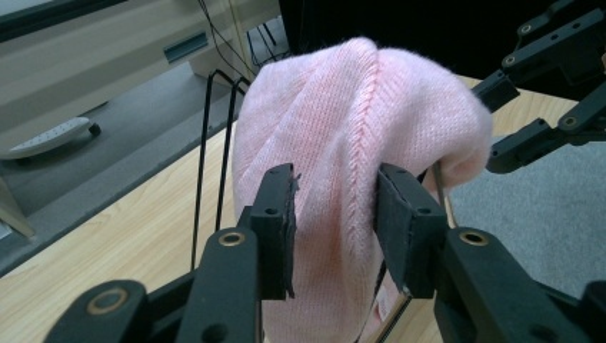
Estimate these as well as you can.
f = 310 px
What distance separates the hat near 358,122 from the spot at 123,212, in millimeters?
Approximately 364 mm.
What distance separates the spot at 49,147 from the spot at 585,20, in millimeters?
Approximately 1851 mm.
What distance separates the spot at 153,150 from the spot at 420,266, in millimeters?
Approximately 1550 mm.
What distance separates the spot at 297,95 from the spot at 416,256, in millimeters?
Approximately 89 mm.
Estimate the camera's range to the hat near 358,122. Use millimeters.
It's 102 mm away.
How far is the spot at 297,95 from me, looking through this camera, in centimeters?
Roughly 13.9 cm.
